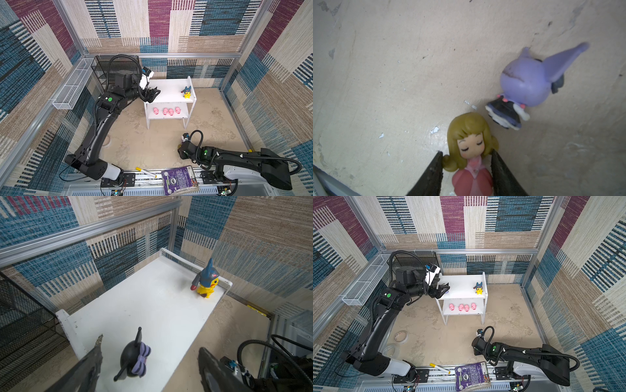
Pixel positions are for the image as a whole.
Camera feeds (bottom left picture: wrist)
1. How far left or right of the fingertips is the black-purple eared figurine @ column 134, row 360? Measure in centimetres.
1.6 centimetres left.
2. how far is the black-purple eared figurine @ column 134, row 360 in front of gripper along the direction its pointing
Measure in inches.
0.5 inches.
